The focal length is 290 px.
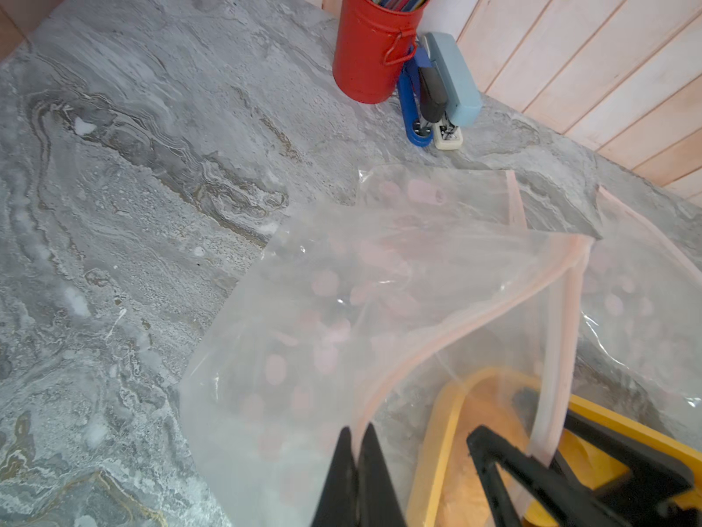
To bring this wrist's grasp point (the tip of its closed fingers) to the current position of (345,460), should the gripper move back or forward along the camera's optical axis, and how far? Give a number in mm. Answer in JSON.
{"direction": "back", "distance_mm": 18}

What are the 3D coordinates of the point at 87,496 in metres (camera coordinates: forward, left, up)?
(0.243, 0.217, -0.180)

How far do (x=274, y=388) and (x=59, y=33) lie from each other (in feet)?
1.45

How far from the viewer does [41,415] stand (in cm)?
25.1

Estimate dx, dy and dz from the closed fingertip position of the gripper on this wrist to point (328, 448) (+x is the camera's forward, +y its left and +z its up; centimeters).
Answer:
(18.3, 2.3, -11.2)

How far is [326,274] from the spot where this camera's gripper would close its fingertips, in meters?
0.23

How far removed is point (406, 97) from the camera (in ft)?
1.31

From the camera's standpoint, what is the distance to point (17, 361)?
258 mm

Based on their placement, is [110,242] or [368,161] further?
[368,161]

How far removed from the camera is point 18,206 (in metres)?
0.29

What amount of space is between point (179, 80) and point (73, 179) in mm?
154

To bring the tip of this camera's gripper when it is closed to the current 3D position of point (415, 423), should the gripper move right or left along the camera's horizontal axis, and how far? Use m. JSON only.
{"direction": "right", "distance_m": 0.063}

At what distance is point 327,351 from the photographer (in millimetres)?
303

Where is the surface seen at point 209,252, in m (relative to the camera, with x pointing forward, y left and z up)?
(0.312, 0.147, 0.010)

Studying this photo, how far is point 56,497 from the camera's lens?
239 millimetres

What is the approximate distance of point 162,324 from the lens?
28.6cm

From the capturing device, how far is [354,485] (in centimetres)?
6.8

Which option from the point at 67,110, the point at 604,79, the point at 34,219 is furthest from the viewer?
the point at 604,79

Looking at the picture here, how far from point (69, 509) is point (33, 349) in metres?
0.13

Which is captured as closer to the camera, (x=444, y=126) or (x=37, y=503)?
(x=37, y=503)

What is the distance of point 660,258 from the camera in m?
0.43

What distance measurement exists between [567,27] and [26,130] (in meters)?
0.62

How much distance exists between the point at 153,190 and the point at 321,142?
0.19 meters

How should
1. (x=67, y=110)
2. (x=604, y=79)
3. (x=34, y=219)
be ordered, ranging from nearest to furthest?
1. (x=34, y=219)
2. (x=67, y=110)
3. (x=604, y=79)

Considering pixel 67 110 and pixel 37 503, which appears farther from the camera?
pixel 67 110

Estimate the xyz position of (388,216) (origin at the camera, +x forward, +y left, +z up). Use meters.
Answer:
(0.358, -0.046, 0.052)

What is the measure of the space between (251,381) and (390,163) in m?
0.28
